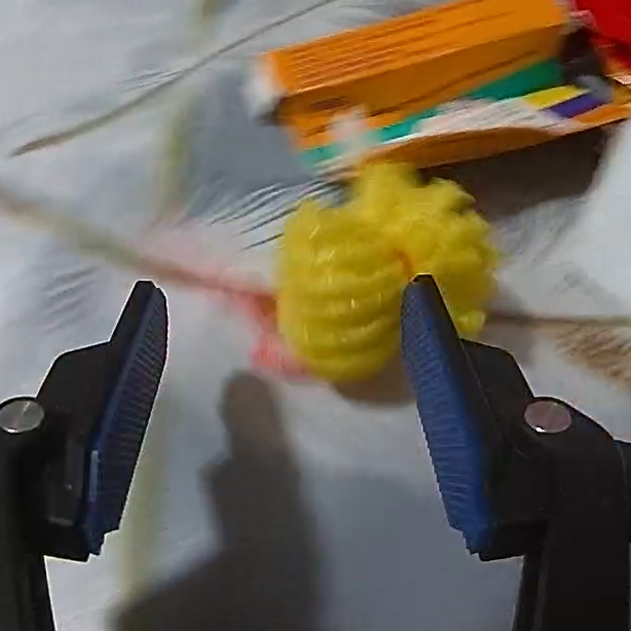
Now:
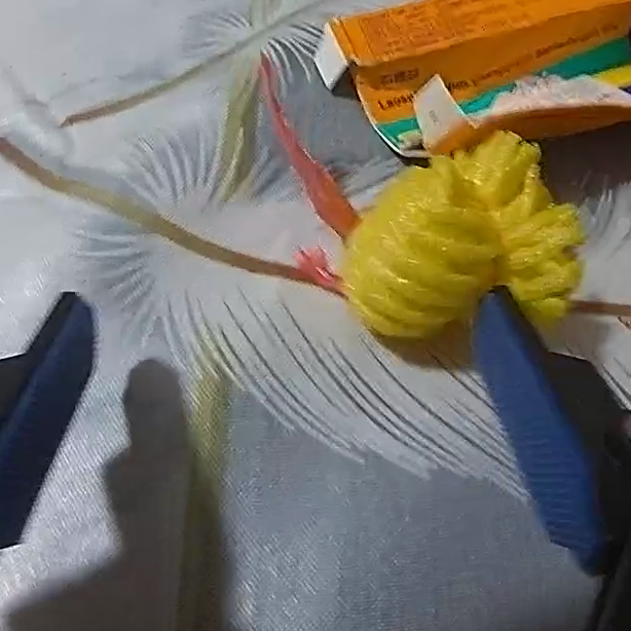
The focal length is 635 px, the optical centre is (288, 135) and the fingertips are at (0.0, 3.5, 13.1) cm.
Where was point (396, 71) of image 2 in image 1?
[324, 99]
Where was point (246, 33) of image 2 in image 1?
[185, 64]
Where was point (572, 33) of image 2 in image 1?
[499, 58]
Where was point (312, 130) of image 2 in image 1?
[245, 156]
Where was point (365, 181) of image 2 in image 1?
[293, 203]
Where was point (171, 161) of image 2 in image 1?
[114, 188]
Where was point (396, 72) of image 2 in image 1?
[324, 100]
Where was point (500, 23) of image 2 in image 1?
[425, 51]
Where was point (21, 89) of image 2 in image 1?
out of view
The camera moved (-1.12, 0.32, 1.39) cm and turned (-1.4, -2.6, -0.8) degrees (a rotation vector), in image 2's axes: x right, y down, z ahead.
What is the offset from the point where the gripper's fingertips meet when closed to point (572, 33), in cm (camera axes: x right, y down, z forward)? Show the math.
Match in image 1: (499, 58)
Lens distortion: too large to triangulate
Depth by eye ≈ 18.5 cm
Right of the camera ≈ 9.0 cm
Down from the camera ≈ -3.2 cm
Offset = (right, down, depth) - fingertips = (9.0, -3.2, 18.5) - (0.0, 3.5, 13.1) = (9.0, -6.7, 5.4) cm
Would closing now pinch that exact spot? no
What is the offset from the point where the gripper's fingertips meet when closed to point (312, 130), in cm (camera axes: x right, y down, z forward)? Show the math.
Match in image 1: (245, 156)
Lens distortion: small
Without the rotation = (245, 156) rotated by (1.4, 2.6, 0.8) degrees = (274, 140)
Shift in x = 274 - 312 = -38 px
Pixels from centre = 274 - 288 = -14 px
Depth = (focal length × move right - pixels from centre × move ahead) / shift = (635 × (-1.12) - (-14) × 1.39) / (-38) = (-711.2 - (-19.46)) / (-38) = -691.74 / (-38) = 18.2 cm
Right of the camera = (x - centre x) × depth / focal length = (312 - 288) × 18.2 / 635 = 0.7 cm
Down from the camera = (y - centre y) × depth / focal length = (130 - 135) × 18.2 / 635 = -0.1 cm
Offset = (right, down, depth) - fingertips = (0.7, -0.1, 18.2) - (0.0, 3.5, 13.1) = (0.7, -3.6, 5.1) cm
Would closing now pinch that exact spot? no
